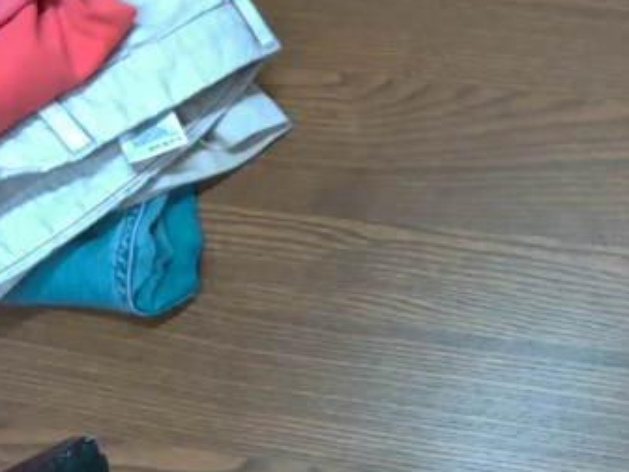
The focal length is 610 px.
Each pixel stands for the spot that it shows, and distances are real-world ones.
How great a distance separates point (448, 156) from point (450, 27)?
0.392 feet

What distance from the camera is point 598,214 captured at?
395 millimetres

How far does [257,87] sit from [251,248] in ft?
0.39

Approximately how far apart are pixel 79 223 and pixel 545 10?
14.88 inches

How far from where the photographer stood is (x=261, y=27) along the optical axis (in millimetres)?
407

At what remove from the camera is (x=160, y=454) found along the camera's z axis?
14.60 inches

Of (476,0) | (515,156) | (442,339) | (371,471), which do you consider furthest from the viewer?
(476,0)

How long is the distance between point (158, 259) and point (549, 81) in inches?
12.12

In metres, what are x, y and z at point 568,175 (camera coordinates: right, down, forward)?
(0.179, -0.043, 0.410)

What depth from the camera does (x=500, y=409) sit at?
352 mm

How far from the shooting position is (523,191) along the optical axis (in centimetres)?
40.9

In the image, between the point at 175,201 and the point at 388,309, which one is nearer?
the point at 388,309

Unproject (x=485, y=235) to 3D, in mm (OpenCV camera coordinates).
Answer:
(116, -1, 400)

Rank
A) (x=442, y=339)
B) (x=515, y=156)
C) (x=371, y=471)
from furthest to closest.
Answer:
(x=515, y=156), (x=442, y=339), (x=371, y=471)

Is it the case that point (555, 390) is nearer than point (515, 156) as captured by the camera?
Yes

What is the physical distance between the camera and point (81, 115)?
36.5cm

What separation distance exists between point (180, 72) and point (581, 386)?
310mm

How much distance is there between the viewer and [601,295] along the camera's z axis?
37.2 centimetres

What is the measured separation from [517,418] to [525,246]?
114 millimetres

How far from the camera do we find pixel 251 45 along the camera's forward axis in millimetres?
401

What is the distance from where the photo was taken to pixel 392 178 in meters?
0.43

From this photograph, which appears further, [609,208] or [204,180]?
[204,180]

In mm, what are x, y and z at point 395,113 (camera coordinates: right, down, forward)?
(61, -90, 449)
